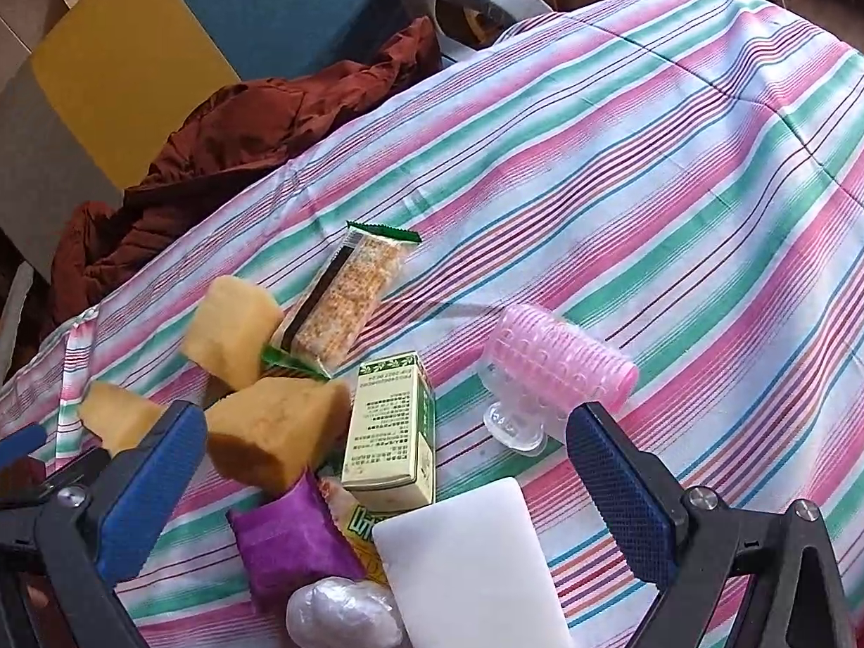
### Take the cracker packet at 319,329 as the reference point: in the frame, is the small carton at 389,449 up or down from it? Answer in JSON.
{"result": "down"}

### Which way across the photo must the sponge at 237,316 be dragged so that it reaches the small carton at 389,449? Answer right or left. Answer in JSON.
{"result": "right"}

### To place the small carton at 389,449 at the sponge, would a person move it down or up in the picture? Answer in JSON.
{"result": "up"}

